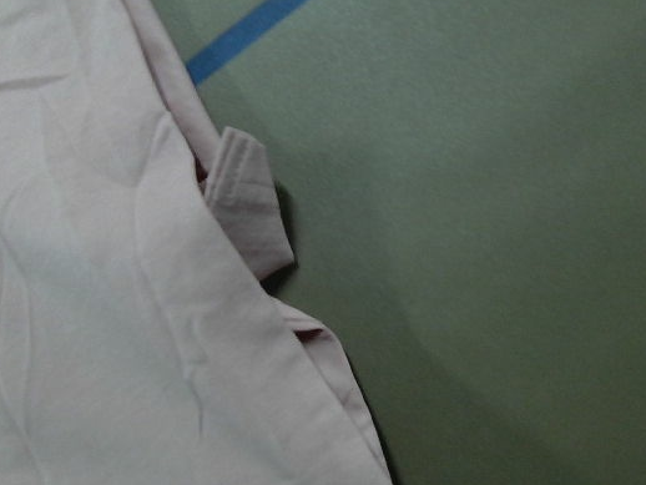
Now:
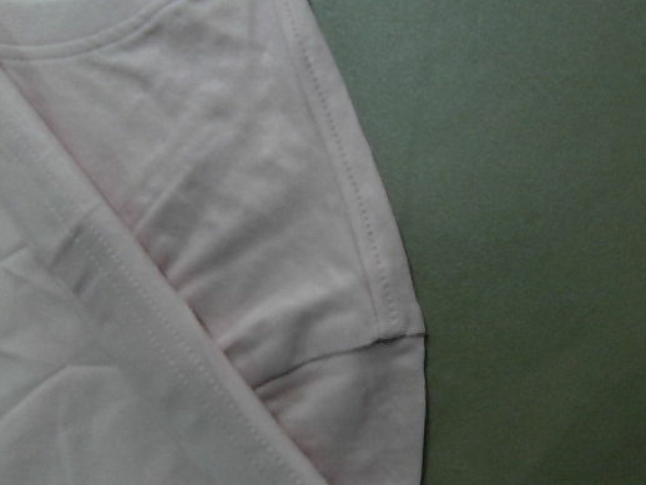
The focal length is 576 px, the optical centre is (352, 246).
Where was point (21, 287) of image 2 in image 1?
out of view
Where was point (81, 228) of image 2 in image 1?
out of view
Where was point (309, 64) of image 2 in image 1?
out of view
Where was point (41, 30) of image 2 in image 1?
out of view
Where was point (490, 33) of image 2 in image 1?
out of view
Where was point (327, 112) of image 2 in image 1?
out of view
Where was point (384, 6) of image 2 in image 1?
out of view
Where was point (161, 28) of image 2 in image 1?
out of view
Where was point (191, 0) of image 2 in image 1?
out of view
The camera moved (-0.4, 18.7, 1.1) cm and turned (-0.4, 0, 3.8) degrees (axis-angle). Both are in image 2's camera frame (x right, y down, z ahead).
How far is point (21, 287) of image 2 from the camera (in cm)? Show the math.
Match in image 1: out of view, so can't triangulate
Estimated depth ≈ 18.0 cm
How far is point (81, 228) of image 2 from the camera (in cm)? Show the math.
Match in image 1: out of view, so can't triangulate
Estimated depth ≈ 17.2 cm
